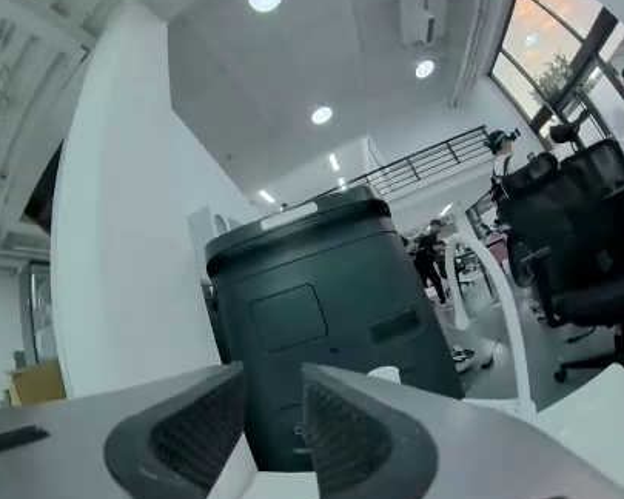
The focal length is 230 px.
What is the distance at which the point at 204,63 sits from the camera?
3209mm

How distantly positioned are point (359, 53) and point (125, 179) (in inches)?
220.67

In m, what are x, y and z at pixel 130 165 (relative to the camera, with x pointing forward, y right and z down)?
(0.387, -0.380, -0.183)

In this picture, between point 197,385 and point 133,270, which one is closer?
point 197,385

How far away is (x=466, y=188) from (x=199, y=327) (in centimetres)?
652.2

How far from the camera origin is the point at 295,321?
1.657 ft

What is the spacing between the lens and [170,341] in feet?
1.145

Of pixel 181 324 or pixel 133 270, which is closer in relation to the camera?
pixel 133 270

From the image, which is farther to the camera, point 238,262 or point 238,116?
point 238,116

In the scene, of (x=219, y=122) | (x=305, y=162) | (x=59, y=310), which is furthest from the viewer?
(x=305, y=162)

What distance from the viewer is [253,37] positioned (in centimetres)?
319.7

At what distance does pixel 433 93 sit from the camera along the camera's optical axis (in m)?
5.054

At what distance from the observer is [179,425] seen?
0.198 ft

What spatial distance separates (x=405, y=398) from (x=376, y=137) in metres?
6.709

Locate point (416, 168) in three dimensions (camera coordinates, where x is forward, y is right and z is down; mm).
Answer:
(5646, 2694, -2028)

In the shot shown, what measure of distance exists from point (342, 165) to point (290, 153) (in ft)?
4.717

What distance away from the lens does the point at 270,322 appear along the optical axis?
0.509m

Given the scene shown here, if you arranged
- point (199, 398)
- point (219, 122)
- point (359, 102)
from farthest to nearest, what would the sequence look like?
point (359, 102) → point (219, 122) → point (199, 398)

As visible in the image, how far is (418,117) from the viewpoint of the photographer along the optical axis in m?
5.452

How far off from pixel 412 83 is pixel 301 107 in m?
2.775

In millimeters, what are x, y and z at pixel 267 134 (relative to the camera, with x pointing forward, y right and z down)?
(5026, -980, -2689)

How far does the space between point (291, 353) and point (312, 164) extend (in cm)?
583.0

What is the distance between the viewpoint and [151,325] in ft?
1.062
